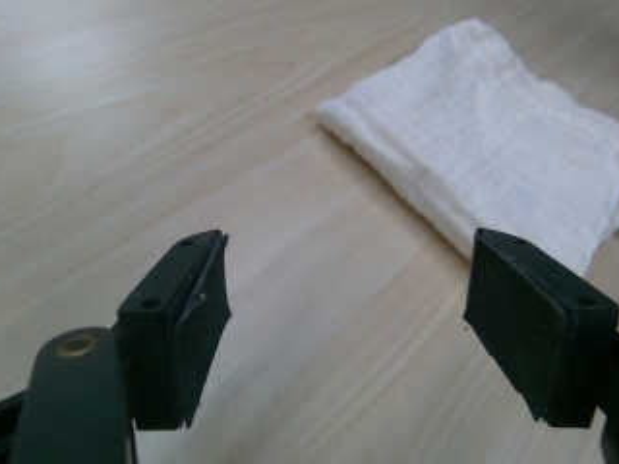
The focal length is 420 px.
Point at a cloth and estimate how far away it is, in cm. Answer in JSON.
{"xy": [507, 149], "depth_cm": 23.6}
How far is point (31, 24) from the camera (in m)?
0.221
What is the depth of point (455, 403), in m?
0.157
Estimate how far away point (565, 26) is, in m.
0.357
